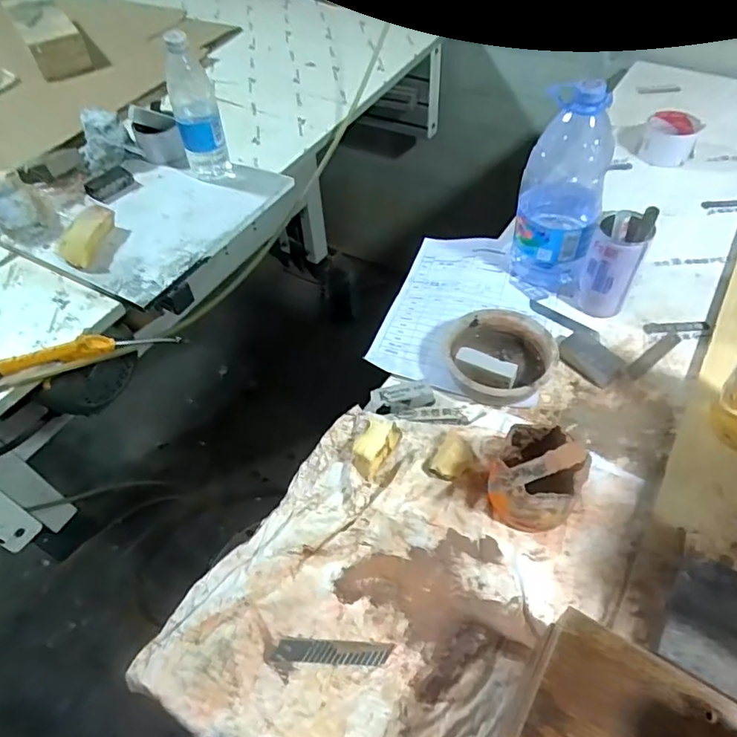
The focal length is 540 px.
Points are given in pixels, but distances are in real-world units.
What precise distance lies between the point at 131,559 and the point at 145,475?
22.4 cm

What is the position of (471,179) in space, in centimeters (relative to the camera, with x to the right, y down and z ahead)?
(30.9, -56.8, 162.2)

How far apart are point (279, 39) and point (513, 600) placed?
1272 millimetres

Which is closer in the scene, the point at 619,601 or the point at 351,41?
the point at 619,601

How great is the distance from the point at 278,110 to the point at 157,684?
37.49 inches

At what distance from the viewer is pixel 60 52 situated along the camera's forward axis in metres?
1.07

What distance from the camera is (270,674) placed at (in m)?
0.45

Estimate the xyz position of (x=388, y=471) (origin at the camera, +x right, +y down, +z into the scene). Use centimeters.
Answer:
(2.0, 10.7, 55.9)

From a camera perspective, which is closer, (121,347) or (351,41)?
(121,347)

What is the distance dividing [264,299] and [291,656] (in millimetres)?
1454

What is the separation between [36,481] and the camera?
1103mm

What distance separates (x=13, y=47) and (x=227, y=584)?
4.214 feet

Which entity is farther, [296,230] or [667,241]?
[296,230]

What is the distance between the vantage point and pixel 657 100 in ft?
3.37

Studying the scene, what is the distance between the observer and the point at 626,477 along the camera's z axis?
54.8 centimetres

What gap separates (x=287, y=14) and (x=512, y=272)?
101.9 cm

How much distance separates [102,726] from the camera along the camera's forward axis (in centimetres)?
129.2

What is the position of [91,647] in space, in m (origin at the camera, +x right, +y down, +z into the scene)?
(-0.731, 0.734, 1.422)

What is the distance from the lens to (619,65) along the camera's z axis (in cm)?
115.5

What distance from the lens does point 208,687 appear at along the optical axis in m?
0.44

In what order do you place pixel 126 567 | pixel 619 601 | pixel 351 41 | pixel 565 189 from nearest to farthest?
pixel 619 601 < pixel 565 189 < pixel 351 41 < pixel 126 567

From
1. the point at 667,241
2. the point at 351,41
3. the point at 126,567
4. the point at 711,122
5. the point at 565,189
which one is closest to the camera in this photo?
the point at 565,189

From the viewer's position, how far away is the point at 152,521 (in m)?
1.47
